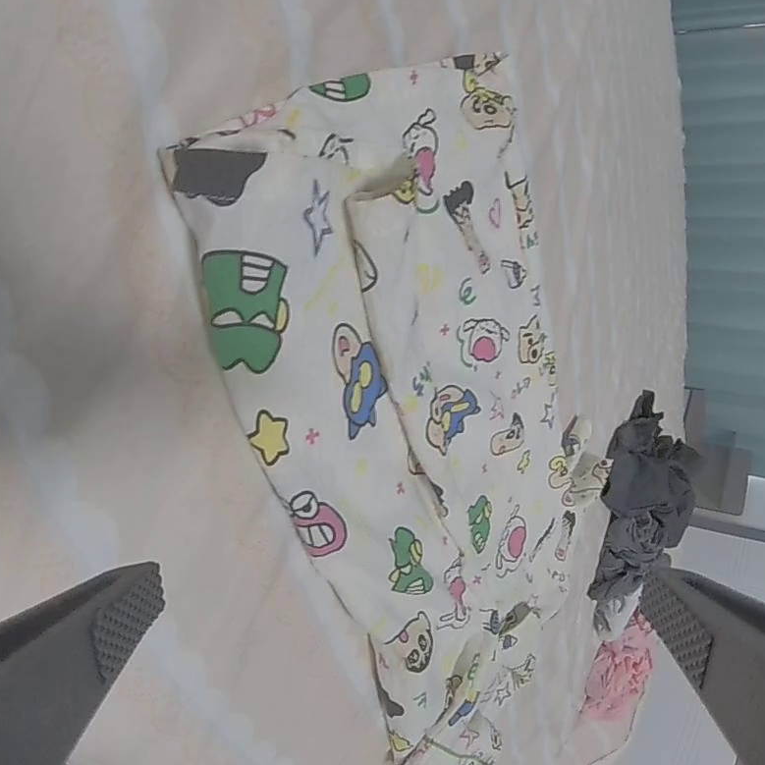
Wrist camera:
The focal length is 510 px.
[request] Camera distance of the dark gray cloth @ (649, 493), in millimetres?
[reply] Approx. 785 mm.
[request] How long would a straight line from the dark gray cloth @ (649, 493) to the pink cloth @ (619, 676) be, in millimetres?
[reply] Approx. 492 mm.
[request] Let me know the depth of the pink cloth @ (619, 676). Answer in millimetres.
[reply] Approx. 913 mm.
